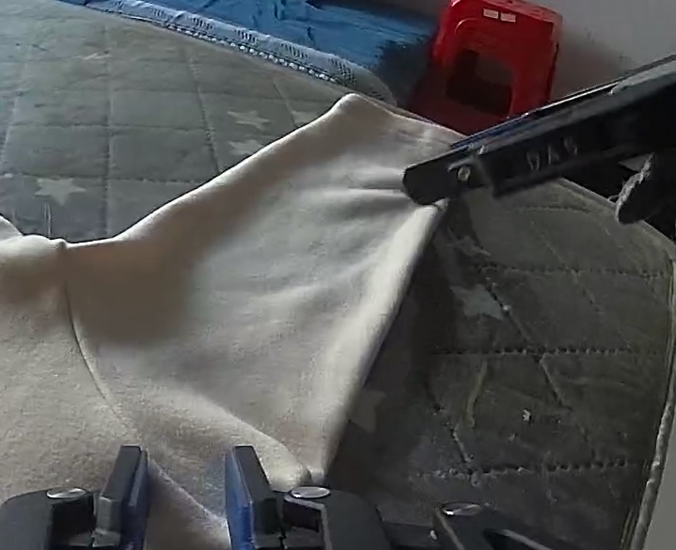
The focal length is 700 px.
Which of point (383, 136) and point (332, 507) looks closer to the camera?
point (332, 507)

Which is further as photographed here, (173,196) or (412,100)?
(412,100)

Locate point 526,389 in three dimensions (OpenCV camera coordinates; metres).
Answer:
(0.065, 0.038, 0.231)

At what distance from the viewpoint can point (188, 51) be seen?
44.8 cm

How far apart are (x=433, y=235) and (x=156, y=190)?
0.391ft

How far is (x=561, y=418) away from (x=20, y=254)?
0.190 meters

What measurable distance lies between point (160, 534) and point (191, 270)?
0.380ft

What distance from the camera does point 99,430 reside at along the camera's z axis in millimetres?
173

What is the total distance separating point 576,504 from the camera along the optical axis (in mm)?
193

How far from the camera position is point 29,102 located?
33.8 cm

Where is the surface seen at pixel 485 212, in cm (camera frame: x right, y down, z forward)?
(7.2, -3.0, 33.2)

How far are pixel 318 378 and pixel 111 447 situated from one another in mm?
66

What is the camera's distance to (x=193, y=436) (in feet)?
0.560

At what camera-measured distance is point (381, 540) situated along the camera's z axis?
3.70 inches

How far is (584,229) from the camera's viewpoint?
1.125ft

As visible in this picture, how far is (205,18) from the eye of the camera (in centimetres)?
155.8

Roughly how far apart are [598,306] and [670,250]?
0.099m

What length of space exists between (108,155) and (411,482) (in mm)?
206

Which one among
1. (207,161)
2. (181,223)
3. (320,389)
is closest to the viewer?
(320,389)

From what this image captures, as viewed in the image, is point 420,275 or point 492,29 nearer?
point 420,275

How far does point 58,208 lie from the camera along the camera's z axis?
0.859ft

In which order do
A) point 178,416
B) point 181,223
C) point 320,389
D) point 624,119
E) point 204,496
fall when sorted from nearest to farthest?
point 204,496 < point 178,416 < point 320,389 < point 624,119 < point 181,223

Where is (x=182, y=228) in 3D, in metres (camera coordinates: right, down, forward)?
(-0.057, -0.017, 0.254)
